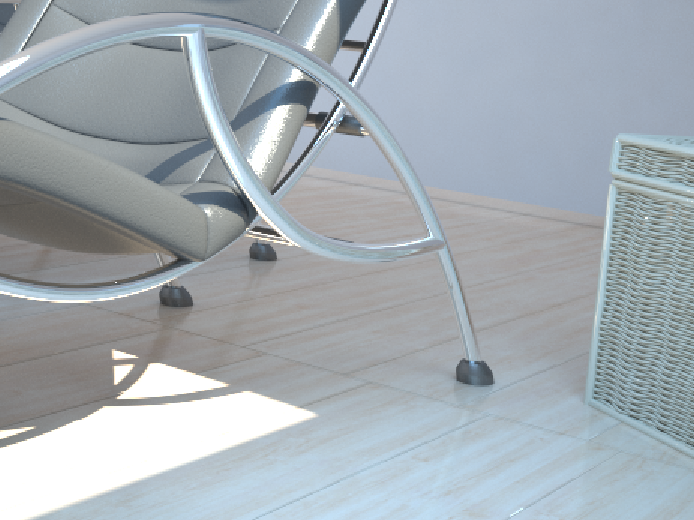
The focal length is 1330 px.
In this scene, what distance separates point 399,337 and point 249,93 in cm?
99

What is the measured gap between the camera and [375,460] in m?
2.10

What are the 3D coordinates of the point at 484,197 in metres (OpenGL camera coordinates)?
(0.51, 0.24, -4.95)

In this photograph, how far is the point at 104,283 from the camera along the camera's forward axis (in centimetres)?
176

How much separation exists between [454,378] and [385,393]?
20 cm

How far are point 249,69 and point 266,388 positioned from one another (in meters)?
0.64

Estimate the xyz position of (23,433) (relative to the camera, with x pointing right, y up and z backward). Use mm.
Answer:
(-498, -266, -2077)

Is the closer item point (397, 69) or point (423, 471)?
point (423, 471)

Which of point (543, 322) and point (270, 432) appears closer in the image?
point (270, 432)

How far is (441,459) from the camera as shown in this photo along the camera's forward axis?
2134 mm

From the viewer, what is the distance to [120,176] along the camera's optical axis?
1699 millimetres

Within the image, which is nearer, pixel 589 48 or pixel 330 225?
pixel 330 225

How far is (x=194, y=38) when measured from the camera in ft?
5.62

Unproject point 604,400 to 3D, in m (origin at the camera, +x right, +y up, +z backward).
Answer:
(0.48, -0.26, -2.48)

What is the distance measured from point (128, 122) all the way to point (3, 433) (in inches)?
20.8

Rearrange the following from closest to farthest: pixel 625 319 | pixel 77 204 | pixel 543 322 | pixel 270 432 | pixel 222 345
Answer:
pixel 77 204
pixel 270 432
pixel 625 319
pixel 222 345
pixel 543 322

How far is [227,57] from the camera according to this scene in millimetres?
2119

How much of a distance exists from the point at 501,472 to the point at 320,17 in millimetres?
763

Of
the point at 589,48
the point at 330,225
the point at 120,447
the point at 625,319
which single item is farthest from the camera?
the point at 589,48

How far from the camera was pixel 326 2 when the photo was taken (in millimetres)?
2060

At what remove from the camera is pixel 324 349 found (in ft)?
8.95

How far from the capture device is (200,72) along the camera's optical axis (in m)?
1.74

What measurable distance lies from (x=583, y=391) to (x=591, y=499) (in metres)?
0.59
